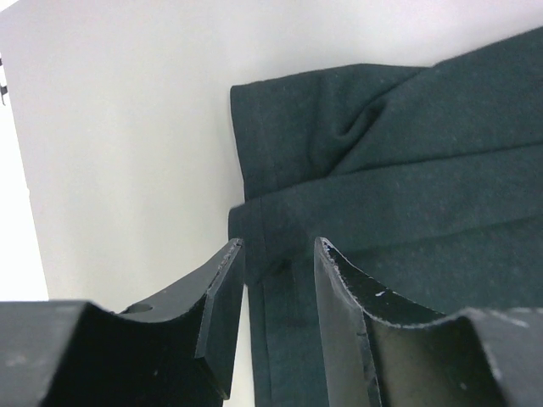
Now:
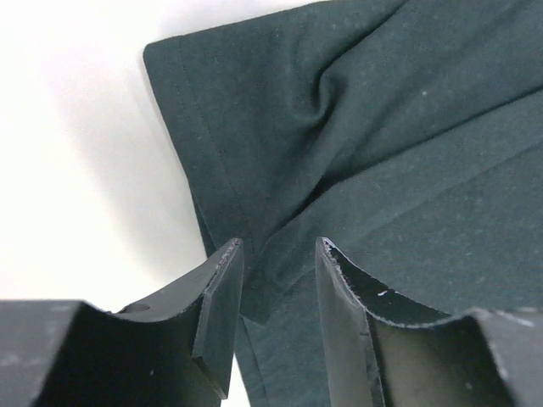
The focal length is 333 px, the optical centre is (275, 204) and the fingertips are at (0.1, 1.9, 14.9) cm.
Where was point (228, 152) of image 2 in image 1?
[281, 165]
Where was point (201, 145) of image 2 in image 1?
[260, 156]
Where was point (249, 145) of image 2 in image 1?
[299, 161]
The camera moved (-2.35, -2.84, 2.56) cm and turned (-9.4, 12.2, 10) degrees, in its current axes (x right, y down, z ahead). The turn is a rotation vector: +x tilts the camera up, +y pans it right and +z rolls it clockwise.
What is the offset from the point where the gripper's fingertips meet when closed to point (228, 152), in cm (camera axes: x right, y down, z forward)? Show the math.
In image 1: (281, 165)
Lens distortion: small
Without the rotation = (281, 165) rotated by (9.4, -12.2, -10) degrees = (196, 113)
Disparity in y = 113 − 152 = -39 px
Pixels from centre = 113 − 204 = -91 px
Depth = (focal length × move down − pixels from centre × move ahead) / disparity = (333 × (-2.84) − (-91) × 2.56) / (-39) = (-945.72 − (-232.96)) / (-39) = -712.76 / (-39) = 18.3 cm
Right of the camera = (x − centre x) × depth / focal length = (228 − 275) × 18.3 / 333 = -2.6 cm
Down from the camera = (y − centre y) × depth / focal length = (152 − 204) × 18.3 / 333 = -2.9 cm
Offset = (right, down, depth) − fingertips = (-2.6, -2.9, 18.3) − (0.1, 1.9, 14.9) = (-2.7, -4.8, 3.4) cm
Between the fingers? no
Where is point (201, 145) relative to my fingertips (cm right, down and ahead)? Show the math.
In image 1: (260, 156)
Lens distortion: small
Without the rotation = (260, 156) rotated by (9.4, -12.2, -10) degrees = (171, 106)
Disparity in y = 106 − 145 = -39 px
Pixels from centre = 106 − 204 = -98 px
Depth = (focal length × move down − pixels from centre × move ahead) / disparity = (333 × (-2.84) − (-98) × 2.56) / (-39) = (-945.72 − (-250.88)) / (-39) = -694.84 / (-39) = 17.8 cm
Right of the camera = (x − centre x) × depth / focal length = (201 − 275) × 17.8 / 333 = -4.0 cm
Down from the camera = (y − centre y) × depth / focal length = (145 − 204) × 17.8 / 333 = -3.2 cm
Offset = (right, down, depth) − fingertips = (-4.0, -3.2, 17.8) − (0.1, 1.9, 14.9) = (-4.1, -5.1, 2.9) cm
Between the fingers? no
